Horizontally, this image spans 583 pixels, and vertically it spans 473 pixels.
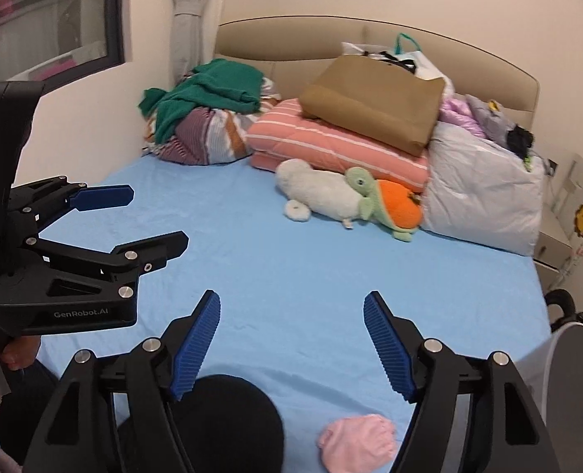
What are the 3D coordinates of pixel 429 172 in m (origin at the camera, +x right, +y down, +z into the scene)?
(0.403, -0.184, 0.649)

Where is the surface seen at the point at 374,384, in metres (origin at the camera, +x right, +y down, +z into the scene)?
(0.145, 0.261, 0.379)

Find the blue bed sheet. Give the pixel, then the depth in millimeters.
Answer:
(292,263), 589 millimeters

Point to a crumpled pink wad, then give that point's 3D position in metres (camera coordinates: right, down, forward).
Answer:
(356, 444), at (0.090, 0.290, 0.257)

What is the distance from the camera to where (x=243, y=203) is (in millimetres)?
764

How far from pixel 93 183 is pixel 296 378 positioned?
1117 millimetres

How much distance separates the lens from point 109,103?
0.791m

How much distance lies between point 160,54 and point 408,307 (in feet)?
4.737

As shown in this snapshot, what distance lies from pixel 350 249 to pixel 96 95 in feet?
3.791

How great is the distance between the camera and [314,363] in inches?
16.20

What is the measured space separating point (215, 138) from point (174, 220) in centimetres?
35.3

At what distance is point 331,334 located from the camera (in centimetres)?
45.8

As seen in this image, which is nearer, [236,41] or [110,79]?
[110,79]

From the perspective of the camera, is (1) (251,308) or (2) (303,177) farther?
(2) (303,177)

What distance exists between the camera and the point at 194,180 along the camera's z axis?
2.844 ft

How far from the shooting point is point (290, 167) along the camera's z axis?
0.744 m

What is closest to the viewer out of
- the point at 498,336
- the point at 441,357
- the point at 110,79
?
the point at 441,357

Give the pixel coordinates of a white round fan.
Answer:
(577, 403)

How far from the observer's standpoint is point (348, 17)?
0.831 m

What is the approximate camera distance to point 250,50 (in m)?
1.084
